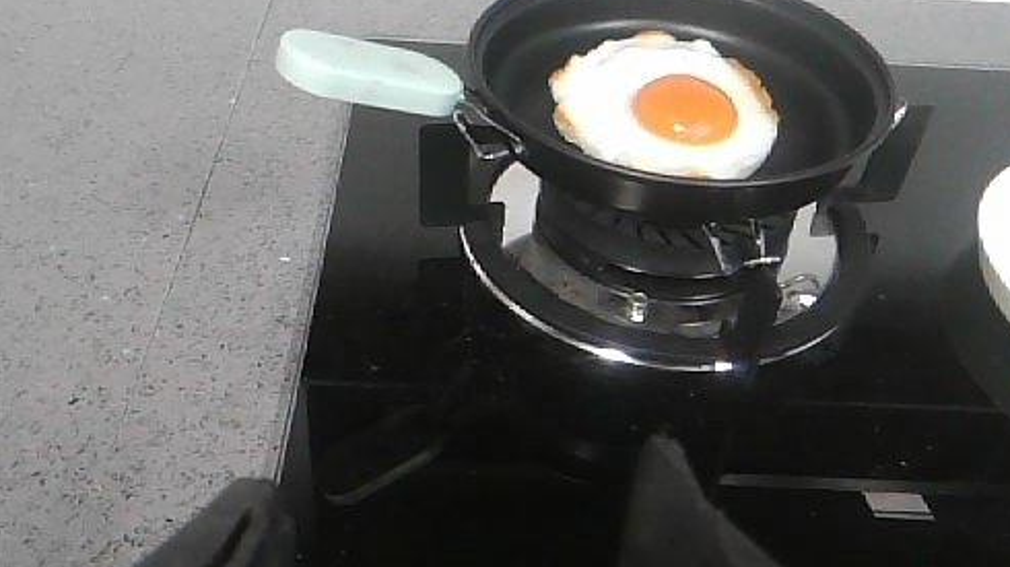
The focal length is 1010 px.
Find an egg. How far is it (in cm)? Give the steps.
Position in the image: (656, 102)
Edge pixels: (551, 80), (775, 125)
Size in pixels = sqrt((775 - 551)^2 + (125 - 80)^2) = 228 px
Physical size: about 9.0 cm
Distance from the camera = focal length * physical size / size in pixels = 1010 * 9.0 / 228 = 39.9 cm
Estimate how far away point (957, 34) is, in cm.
63.4
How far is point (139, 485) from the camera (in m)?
0.350
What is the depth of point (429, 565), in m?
0.328
